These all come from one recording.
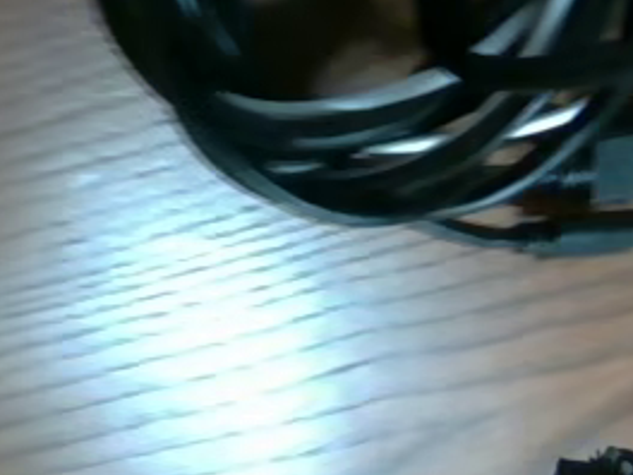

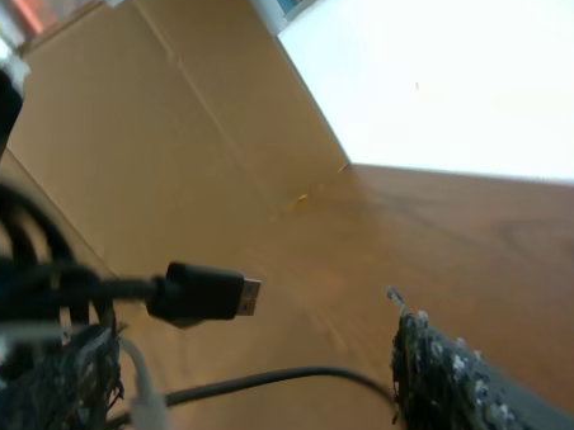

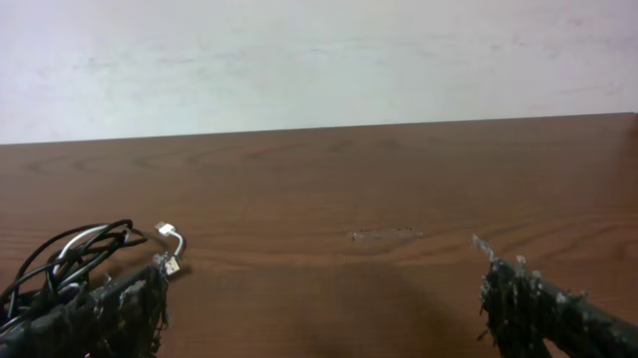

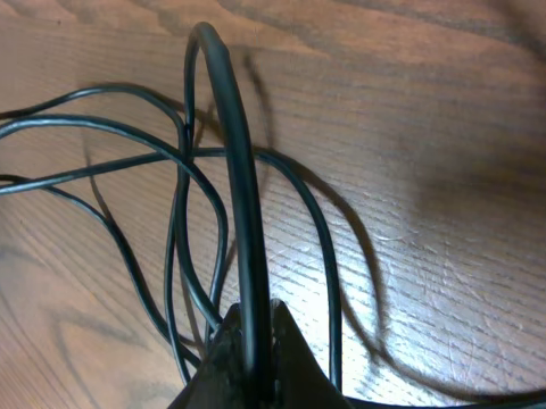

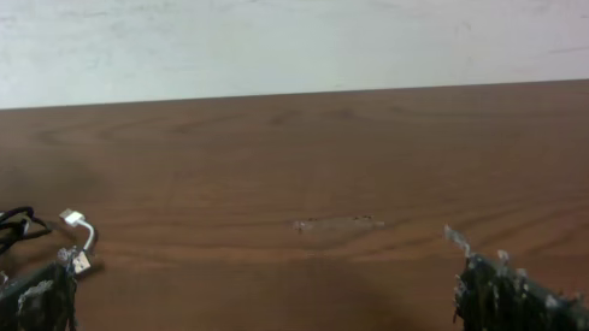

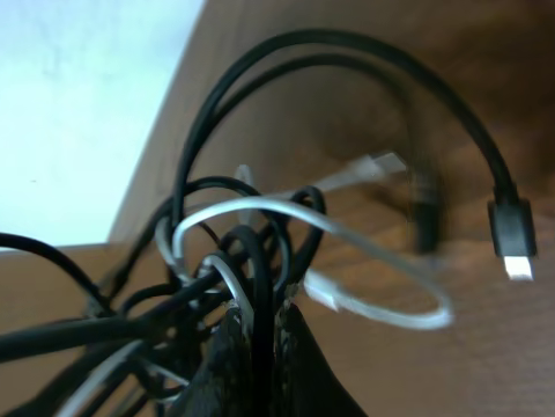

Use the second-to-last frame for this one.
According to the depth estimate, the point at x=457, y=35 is 0.591 m from the camera.
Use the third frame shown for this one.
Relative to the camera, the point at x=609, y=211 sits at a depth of 0.367 m.
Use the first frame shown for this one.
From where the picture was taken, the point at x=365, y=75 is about 0.149 m away.
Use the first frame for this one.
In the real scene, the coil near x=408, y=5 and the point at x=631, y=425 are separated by 0.126 m, point to point.
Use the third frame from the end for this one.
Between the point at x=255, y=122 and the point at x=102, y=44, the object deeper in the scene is the point at x=102, y=44.
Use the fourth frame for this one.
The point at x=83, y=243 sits 0.249 m from the camera.
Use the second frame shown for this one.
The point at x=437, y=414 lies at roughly 0.072 m from the camera.
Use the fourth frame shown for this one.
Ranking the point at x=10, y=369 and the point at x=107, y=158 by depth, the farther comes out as the point at x=10, y=369.
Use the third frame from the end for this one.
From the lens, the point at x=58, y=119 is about 0.245 m away.
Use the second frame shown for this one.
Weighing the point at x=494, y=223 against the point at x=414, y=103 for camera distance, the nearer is the point at x=494, y=223.
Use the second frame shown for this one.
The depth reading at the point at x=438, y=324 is 0.465 m.
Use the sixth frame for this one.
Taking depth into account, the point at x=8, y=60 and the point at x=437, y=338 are 0.496 m apart.
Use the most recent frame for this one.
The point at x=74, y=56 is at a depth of 0.422 m.
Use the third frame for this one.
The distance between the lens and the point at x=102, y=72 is 0.574 m.
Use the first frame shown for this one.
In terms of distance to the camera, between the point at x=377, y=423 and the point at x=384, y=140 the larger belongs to the point at x=377, y=423.
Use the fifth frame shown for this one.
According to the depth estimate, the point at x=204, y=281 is 0.309 m from the camera.
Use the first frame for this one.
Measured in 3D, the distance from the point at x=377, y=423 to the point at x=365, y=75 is 0.084 m.
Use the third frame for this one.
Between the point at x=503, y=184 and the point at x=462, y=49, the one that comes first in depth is the point at x=503, y=184.
